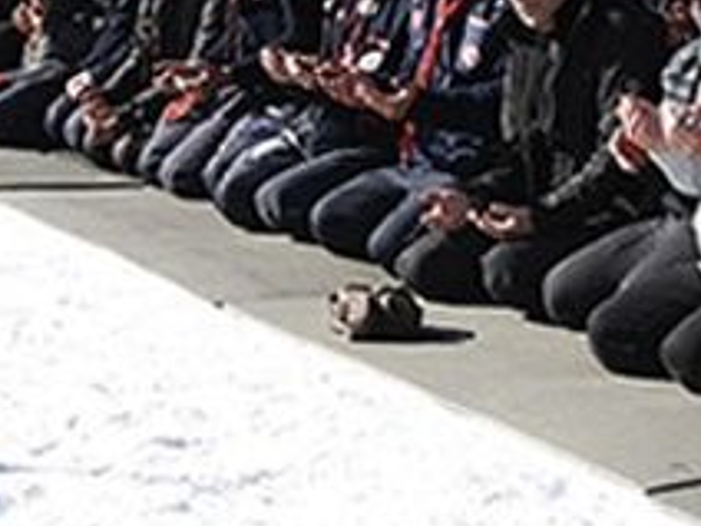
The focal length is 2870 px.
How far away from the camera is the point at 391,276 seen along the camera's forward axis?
9.49 m

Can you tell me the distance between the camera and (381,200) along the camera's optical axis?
987 centimetres

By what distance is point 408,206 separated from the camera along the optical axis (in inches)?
376

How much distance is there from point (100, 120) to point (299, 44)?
1.59 metres

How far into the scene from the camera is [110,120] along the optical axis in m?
12.3

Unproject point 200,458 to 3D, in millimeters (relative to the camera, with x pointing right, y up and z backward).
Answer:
(-356, -464, -6926)

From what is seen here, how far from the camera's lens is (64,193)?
38.1 ft

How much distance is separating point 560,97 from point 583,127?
113 millimetres

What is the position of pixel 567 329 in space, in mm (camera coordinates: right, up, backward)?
(640, -197, -8497)

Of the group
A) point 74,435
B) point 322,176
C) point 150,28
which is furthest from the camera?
point 150,28

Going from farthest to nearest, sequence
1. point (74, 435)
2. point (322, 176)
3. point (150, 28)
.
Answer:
point (150, 28) → point (322, 176) → point (74, 435)

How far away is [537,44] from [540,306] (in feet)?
2.59

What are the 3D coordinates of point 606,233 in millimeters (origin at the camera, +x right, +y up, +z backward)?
(775, 89, -8679)

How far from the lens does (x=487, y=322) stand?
342 inches

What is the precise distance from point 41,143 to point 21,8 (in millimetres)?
1254

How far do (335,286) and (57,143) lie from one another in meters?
3.97

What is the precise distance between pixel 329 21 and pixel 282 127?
465mm

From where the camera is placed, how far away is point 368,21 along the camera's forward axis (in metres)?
10.2

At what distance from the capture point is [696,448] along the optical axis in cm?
690

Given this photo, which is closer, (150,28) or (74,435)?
(74,435)

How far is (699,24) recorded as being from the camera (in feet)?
29.1

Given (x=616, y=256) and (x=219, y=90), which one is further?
(x=219, y=90)
